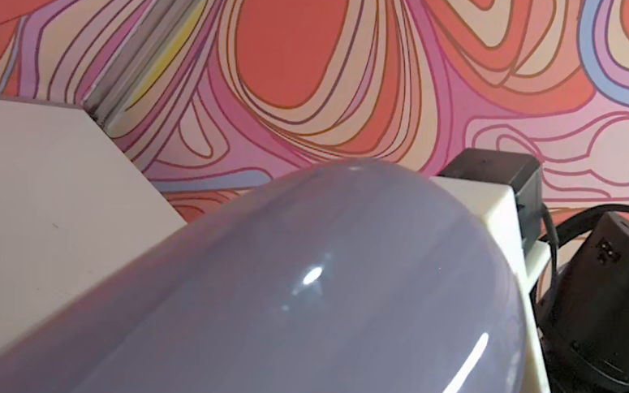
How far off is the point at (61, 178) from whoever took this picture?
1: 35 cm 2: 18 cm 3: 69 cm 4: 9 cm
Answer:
3
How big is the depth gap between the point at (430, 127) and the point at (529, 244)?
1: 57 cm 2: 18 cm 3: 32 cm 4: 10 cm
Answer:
1
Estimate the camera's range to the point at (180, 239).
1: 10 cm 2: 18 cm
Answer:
1
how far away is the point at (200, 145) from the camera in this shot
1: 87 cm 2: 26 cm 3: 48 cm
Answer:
1
